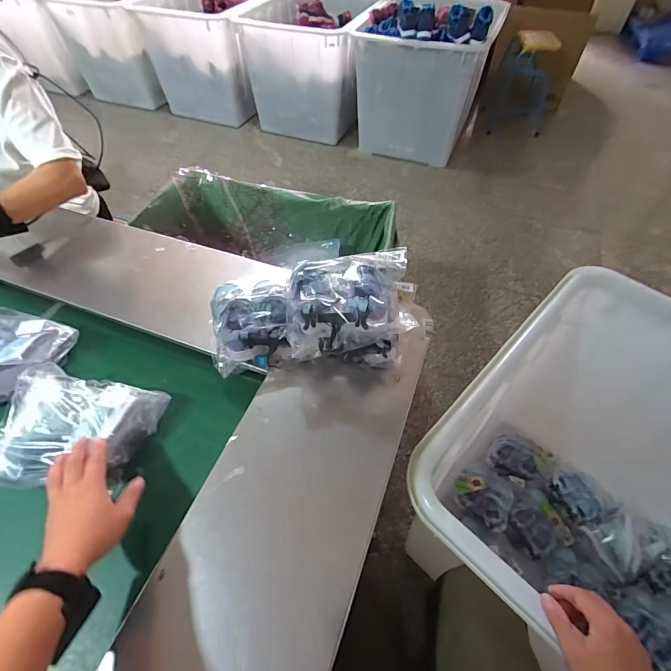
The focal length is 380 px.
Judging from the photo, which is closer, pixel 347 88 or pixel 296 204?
pixel 296 204

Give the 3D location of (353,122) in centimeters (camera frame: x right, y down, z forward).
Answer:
(11.8, -136.2, 240.7)

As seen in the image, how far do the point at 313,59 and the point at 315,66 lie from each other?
3.3cm

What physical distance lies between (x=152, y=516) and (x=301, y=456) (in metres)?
0.22

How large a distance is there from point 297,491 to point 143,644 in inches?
9.89

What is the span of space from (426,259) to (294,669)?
1.69 meters

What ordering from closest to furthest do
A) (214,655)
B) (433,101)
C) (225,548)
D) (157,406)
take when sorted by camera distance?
(214,655) → (225,548) → (157,406) → (433,101)

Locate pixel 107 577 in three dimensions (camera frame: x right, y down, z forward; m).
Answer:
(-0.299, 0.318, 0.494)

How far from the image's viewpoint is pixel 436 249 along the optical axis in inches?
74.40

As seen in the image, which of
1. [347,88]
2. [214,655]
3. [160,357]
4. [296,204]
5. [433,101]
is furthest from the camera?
[347,88]

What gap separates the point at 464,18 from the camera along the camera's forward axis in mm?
1687

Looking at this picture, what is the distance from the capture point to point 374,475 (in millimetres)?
530

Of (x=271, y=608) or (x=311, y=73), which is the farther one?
(x=311, y=73)

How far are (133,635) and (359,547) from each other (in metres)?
0.29

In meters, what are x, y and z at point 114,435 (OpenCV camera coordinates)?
(-0.331, 0.150, 0.564)

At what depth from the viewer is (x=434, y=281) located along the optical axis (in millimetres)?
1765

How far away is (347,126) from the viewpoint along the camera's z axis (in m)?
2.43

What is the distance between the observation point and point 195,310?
0.86 m

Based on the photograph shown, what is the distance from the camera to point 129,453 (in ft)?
1.91

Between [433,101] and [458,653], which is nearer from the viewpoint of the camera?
[458,653]

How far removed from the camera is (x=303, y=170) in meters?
2.36

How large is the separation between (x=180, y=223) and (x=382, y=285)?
883 millimetres

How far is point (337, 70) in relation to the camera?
215.2cm
